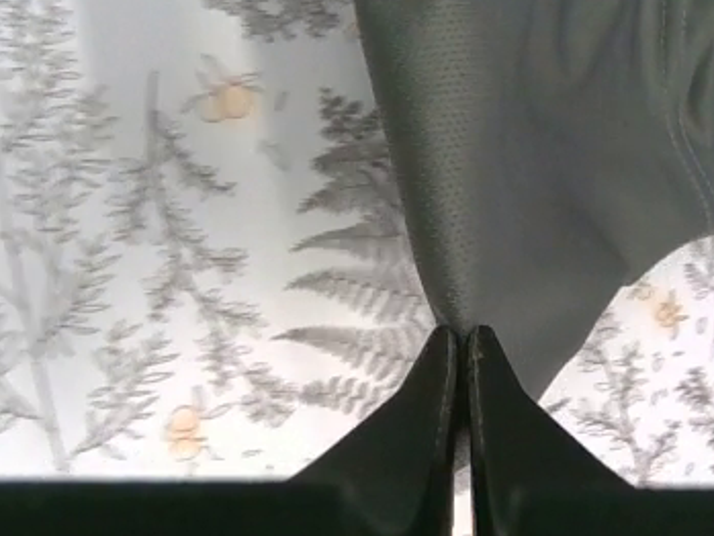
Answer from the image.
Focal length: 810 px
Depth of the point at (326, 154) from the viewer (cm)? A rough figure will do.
Roughly 26 cm.
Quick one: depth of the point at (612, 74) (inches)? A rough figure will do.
Estimated at 10 in.
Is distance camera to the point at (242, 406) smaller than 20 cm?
no
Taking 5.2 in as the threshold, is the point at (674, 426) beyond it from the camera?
yes
